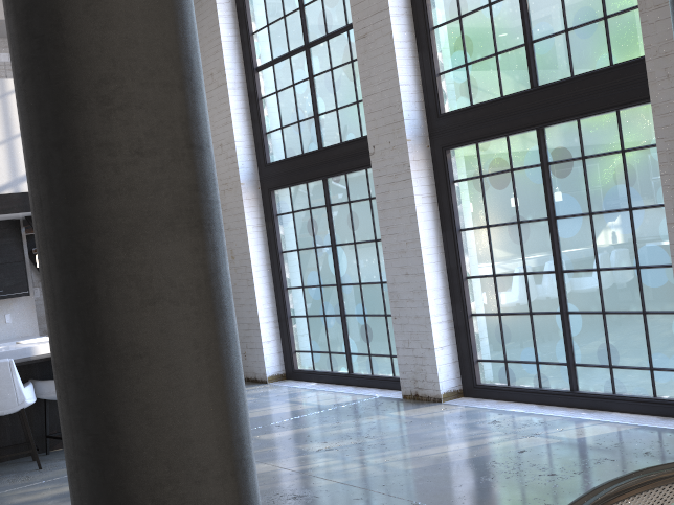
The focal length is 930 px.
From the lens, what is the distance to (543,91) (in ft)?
23.6

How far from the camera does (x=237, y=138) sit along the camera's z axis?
1065cm

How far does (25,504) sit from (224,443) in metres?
4.51

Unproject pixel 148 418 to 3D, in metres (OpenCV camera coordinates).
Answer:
(-0.49, 0.43, 2.37)

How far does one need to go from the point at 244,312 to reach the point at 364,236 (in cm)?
225

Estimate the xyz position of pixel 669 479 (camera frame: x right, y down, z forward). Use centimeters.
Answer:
(57, 39, 163)

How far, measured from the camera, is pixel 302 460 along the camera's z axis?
6669mm

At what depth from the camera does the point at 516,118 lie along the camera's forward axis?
745cm

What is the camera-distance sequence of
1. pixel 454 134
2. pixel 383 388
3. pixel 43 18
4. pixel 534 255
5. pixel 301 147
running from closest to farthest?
pixel 43 18, pixel 534 255, pixel 454 134, pixel 383 388, pixel 301 147

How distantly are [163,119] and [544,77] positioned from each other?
5343 millimetres

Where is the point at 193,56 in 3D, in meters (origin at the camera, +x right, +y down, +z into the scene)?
(-0.40, -0.54, 2.54)

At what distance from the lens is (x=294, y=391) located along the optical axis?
32.3 feet

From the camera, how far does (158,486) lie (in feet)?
7.77

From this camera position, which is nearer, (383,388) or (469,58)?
(469,58)

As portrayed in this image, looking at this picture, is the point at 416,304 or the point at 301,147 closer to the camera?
the point at 416,304

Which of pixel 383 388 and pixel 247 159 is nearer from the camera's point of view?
pixel 383 388

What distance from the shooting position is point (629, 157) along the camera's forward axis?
671cm

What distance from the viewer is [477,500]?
17.1 feet

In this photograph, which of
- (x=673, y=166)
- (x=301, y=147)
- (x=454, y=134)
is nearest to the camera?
(x=673, y=166)

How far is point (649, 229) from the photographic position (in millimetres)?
6645

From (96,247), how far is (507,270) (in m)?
5.83

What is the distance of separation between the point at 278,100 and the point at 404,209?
2.75 metres

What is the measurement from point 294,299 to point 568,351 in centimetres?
399
